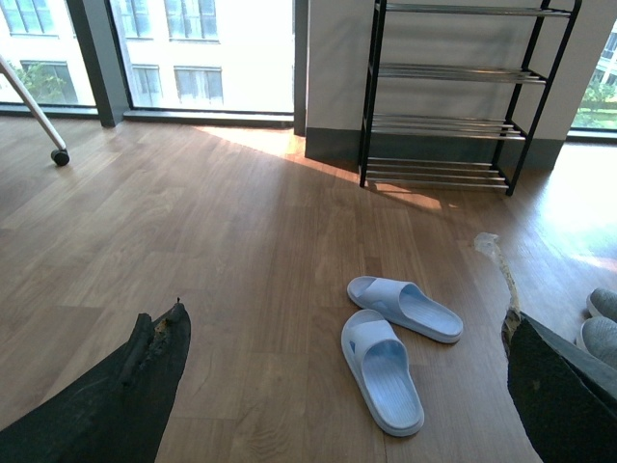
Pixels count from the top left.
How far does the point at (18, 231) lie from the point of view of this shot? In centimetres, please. 105.6 cm, roughly.
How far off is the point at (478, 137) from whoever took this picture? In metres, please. I'd say 1.294 m.
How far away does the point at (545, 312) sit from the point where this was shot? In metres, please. The camera is 0.811 m from the point at (545, 312).
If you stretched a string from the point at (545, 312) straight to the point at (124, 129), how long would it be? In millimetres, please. Close to 1785 mm.
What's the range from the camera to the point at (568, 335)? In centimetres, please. The camera is 75.9 cm from the point at (568, 335).
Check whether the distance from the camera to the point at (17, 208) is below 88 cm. No.
